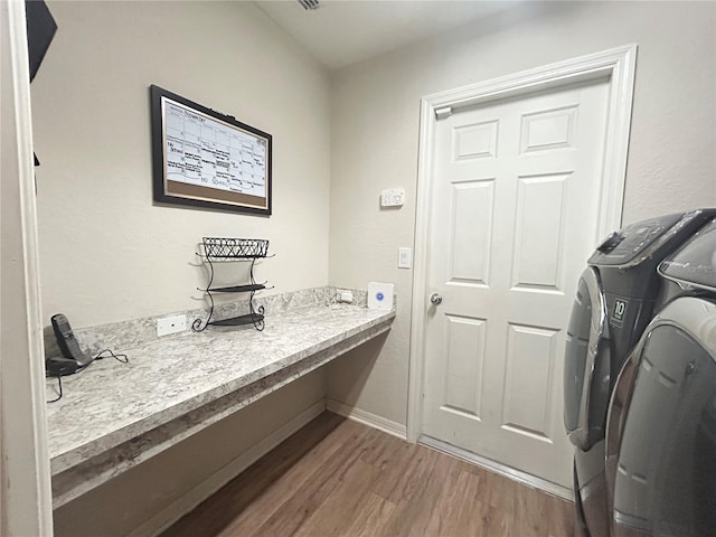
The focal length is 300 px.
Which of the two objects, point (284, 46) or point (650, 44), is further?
point (284, 46)

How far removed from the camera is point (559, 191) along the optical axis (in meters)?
1.50

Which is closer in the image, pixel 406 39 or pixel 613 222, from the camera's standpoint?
pixel 613 222

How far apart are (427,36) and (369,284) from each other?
60.0 inches

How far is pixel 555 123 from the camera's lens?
150cm

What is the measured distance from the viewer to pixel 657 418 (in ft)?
1.47

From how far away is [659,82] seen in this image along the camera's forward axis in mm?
1248

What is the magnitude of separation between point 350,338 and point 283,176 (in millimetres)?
1049

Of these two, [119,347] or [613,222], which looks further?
[613,222]

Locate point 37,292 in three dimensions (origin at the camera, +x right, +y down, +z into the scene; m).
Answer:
(-0.45, 0.03, 0.42)

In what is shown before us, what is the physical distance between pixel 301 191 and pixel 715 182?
195 cm

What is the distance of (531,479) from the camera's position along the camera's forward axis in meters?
1.62

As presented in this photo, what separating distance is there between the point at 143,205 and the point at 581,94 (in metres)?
2.05

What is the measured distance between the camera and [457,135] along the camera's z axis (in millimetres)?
1756

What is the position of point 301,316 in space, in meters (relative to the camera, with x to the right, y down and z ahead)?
(-0.33, 0.28, 1.77)

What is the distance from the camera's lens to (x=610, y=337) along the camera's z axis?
0.76 meters

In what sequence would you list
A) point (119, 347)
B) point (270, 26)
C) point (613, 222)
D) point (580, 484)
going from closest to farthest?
point (580, 484) < point (119, 347) < point (613, 222) < point (270, 26)

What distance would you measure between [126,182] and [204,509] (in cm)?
149

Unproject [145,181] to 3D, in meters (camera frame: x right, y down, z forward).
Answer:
(-0.86, -0.35, 1.21)

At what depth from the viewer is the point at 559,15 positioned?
1427 mm

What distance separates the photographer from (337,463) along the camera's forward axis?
171 cm

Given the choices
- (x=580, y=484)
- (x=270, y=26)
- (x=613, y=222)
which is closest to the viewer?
(x=580, y=484)

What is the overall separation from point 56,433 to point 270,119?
163cm
